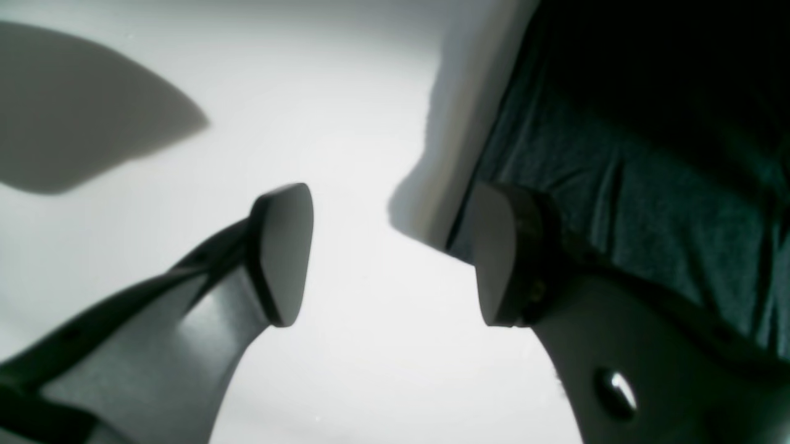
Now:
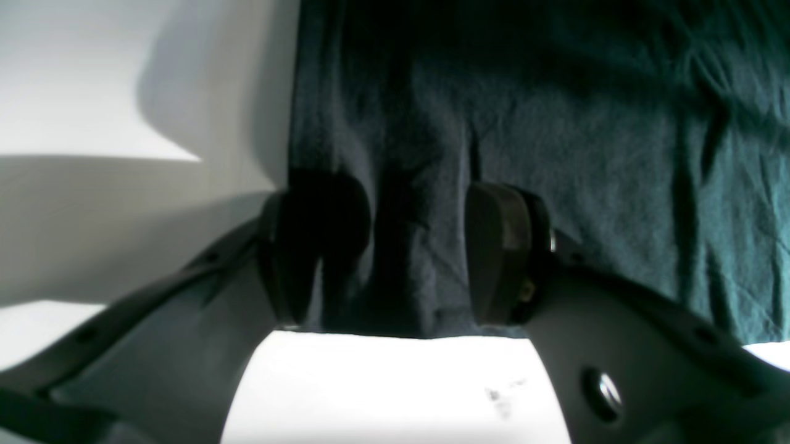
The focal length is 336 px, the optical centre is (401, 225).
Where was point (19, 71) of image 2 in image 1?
[327, 30]
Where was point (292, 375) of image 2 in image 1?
[435, 293]
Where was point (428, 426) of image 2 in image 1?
[522, 374]
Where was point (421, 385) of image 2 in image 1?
[525, 340]
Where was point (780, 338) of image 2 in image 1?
out of view
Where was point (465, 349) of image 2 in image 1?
hidden
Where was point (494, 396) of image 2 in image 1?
hidden
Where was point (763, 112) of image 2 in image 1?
out of view
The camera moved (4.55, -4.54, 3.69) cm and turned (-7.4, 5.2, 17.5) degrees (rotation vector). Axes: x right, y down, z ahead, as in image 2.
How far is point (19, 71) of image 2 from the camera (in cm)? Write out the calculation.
In image 1: (327, 30)
Lens distortion: too large to triangulate
Depth ≈ 10.5 cm
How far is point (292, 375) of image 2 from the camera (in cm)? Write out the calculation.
In image 1: (435, 293)
Lens distortion: small
Without the rotation = (435, 293) rotated by (7.4, -5.2, -17.5) degrees = (416, 241)
Shift in y = 241 - 375 = -134 px
Pixels from centre = 241 - 225 = 16 px
Depth = (focal length × move down - pixels from centre × move ahead) / shift = (336 × (-4.54) - 16 × 3.69) / (-134) = (-1525.44 - 59.04) / (-134) = -1584.48 / (-134) = 11.8 cm
